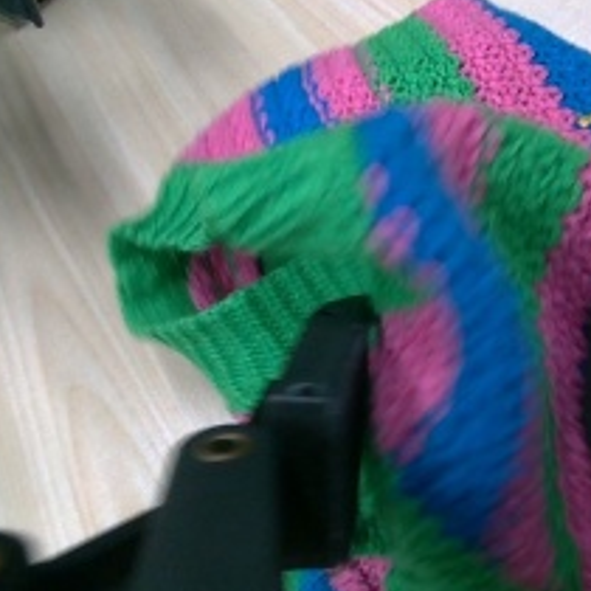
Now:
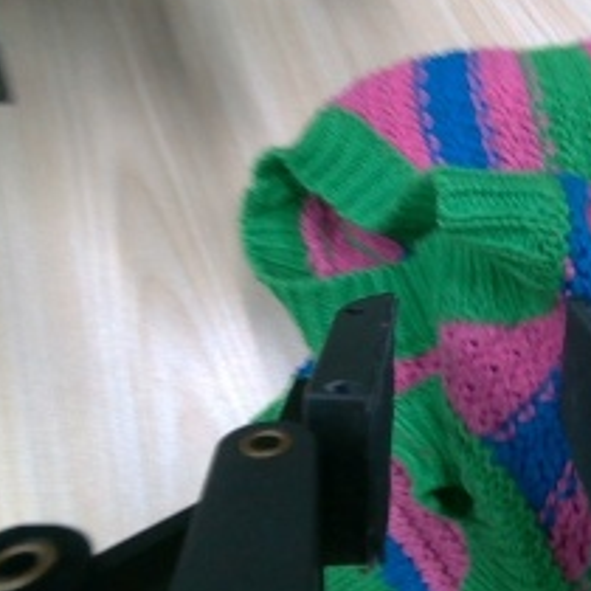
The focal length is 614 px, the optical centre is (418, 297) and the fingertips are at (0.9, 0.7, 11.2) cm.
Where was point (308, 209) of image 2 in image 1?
[192, 275]
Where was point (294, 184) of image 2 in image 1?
[158, 251]
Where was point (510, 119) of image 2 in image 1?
[352, 104]
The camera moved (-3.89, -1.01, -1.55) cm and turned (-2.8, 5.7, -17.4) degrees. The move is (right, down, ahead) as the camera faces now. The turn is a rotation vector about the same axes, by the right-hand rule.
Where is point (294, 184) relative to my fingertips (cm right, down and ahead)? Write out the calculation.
Match in image 1: (158, 251)
Lens distortion: small
Without the rotation = (158, 251) rotated by (2.8, -5.7, 17.4) degrees = (113, 129)
Disparity in x = 113 − 294 = -181 px
Pixels from centre = 113 − 418 = -305 px
Depth = (focal length × move right − pixels from centre × move ahead) / disparity = (614 × (-3.89) − (-305) × (-1.55)) / (-181) = (-2388.46 − 472.75) / (-181) = -2861.21 / (-181) = 15.8 cm
Right of the camera = (x − centre x) × depth / focal length = (294 − 418) × 15.8 / 614 = -3.2 cm
Down from the camera = (y − centre y) × depth / focal length = (184 − 297) × 15.8 / 614 = -2.9 cm
From the fingertips = (right, down, depth) − fingertips = (-3.2, -2.9, 15.8) − (0.9, 0.7, 11.2) = (-4.1, -3.6, 4.6) cm
Is that point where the fingertips would close? no
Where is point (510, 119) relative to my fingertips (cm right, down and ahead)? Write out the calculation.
Match in image 1: (352, 104)
Lens distortion: small
Without the rotation = (352, 104) rotated by (2.8, -5.7, 17.4) degrees = (356, 48)
Disparity in x = 356 − 510 = -154 px
Pixels from centre = 356 − 418 = -62 px
Depth = (focal length × move right − pixels from centre × move ahead) / disparity = (614 × (-3.89) − (-62) × (-1.55)) / (-154) = (-2388.46 − 96.1) / (-154) = -2484.56 / (-154) = 16.1 cm
Right of the camera = (x − centre x) × depth / focal length = (510 − 418) × 16.1 / 614 = 2.4 cm
Down from the camera = (y − centre y) × depth / focal length = (119 − 297) × 16.1 / 614 = -4.7 cm
From the fingertips = (right, down, depth) − fingertips = (2.4, -4.7, 16.1) − (0.9, 0.7, 11.2) = (1.5, -5.4, 4.9) cm
Is that point where the fingertips would close? no
